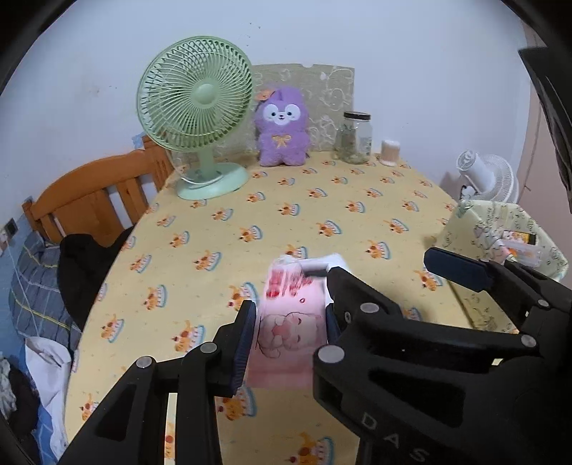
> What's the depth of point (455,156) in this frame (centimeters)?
64.9 centimeters.
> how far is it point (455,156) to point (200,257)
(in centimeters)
97.0 centimeters.
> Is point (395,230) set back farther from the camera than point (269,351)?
Yes.
